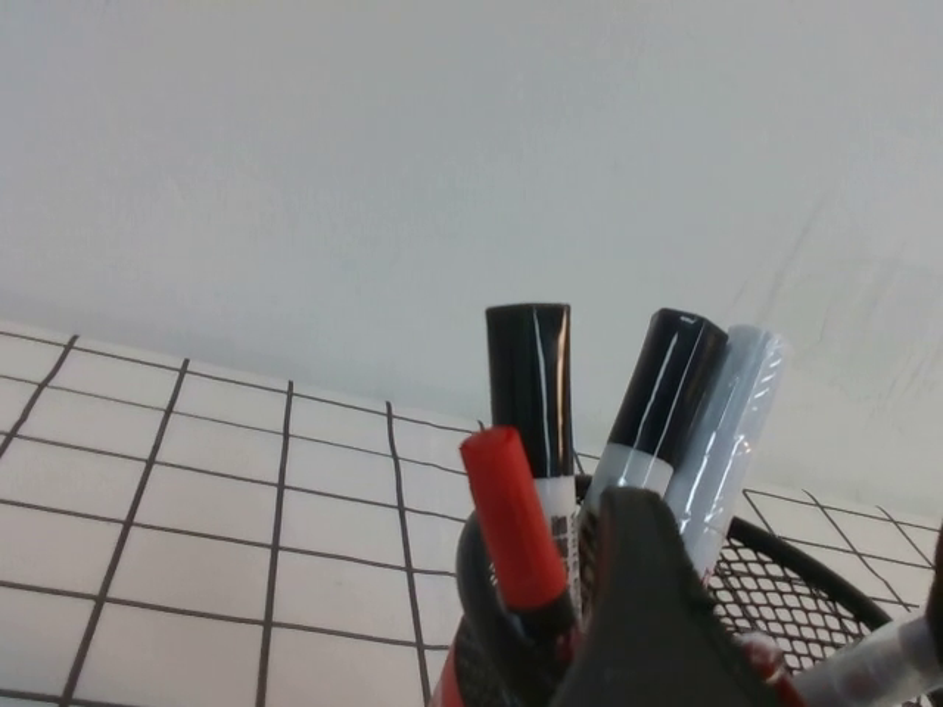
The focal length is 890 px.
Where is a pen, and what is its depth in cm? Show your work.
Pixel: (709, 477)
Edges: (691, 438), (751, 460)
Size in pixels = √((751 - 691)² + (460 - 438)²) = 64 px
True size ≈ 1.3 cm
Depth = focal length · true size / size in pixels = 890 · 1.3 / 64 = 18.1 cm
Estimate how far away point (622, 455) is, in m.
0.183
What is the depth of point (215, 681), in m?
0.252
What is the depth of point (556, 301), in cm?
44.0
